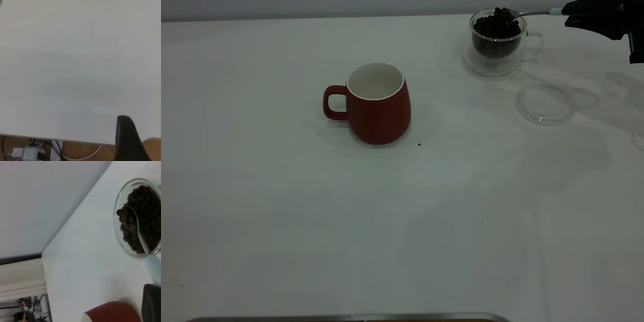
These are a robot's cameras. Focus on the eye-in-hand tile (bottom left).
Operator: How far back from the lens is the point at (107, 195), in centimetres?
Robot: I'd say 41.8 cm.
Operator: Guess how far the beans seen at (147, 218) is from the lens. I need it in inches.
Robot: Maybe 9.1 in.
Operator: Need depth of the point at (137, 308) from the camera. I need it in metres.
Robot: Approximately 0.364 m.
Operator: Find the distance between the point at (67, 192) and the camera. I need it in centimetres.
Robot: The point at (67, 192) sits about 49.2 cm away.
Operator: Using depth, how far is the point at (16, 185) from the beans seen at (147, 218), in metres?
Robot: Roughly 0.309 m in a straight line.
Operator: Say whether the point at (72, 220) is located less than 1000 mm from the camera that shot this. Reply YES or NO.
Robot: YES
